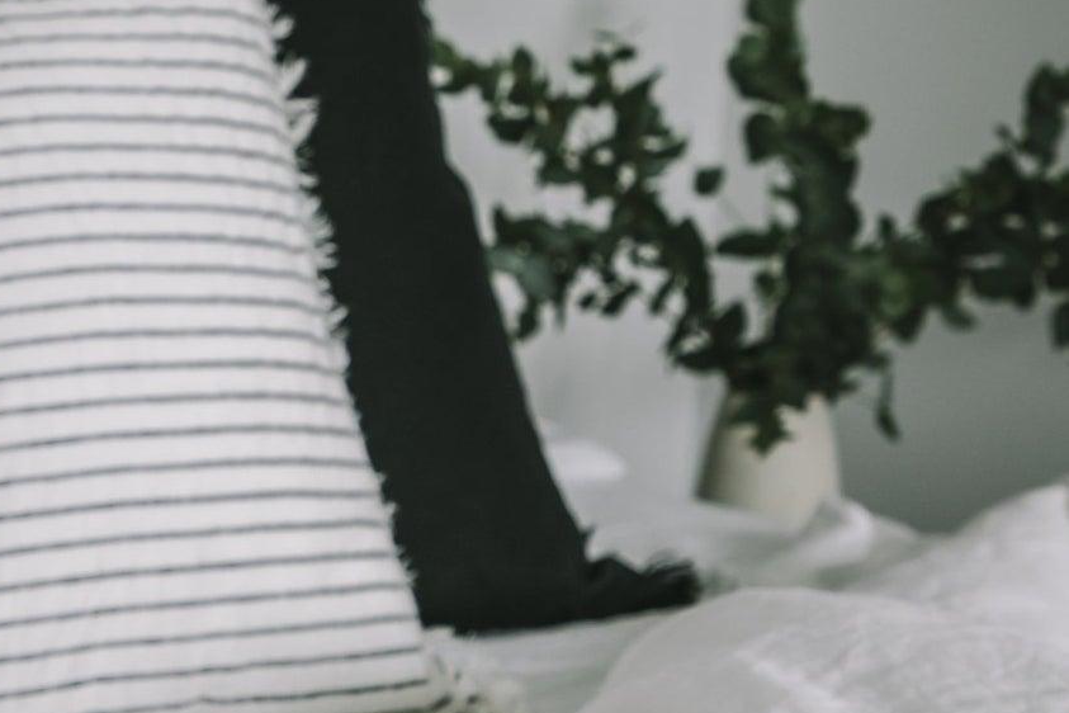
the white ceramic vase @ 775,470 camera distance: 2.48 metres
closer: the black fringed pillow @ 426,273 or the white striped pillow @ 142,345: The white striped pillow
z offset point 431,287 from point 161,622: 0.31 metres
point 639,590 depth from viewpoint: 1.80 metres
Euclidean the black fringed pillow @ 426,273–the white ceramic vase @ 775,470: 0.83 metres
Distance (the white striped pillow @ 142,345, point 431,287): 0.35 metres
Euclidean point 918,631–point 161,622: 0.36 metres
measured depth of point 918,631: 1.23 metres
